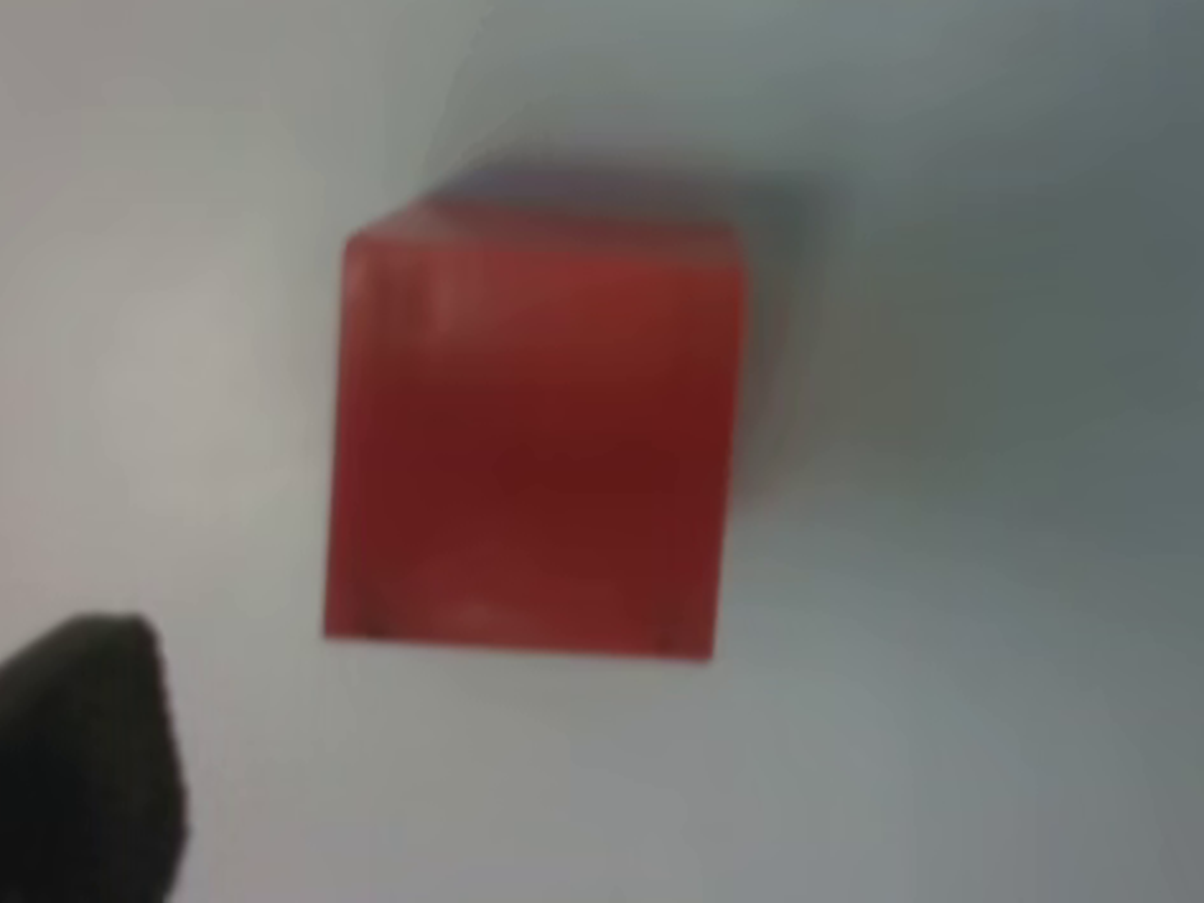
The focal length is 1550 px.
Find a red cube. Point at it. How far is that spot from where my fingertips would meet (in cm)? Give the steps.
Where the fingertips would meet: pixel (770, 680), depth ~ 12.0 cm
Red cube: pixel (538, 367), depth ~ 15.5 cm
Forward = object depth - fingertip depth = 15.5 - 12.0 = 3.5 cm
Right of the fingertips ~ -2.2 cm
Down from the fingertips ~ -2.3 cm
Total distance = sqrt(forward**2 + right**2 + down**2) = sqrt(3.5**2 + (-2.2)**2 + (-2.3)**2) = 4.7 cm
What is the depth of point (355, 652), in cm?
20.9
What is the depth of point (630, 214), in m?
0.205
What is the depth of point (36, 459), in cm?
20.4
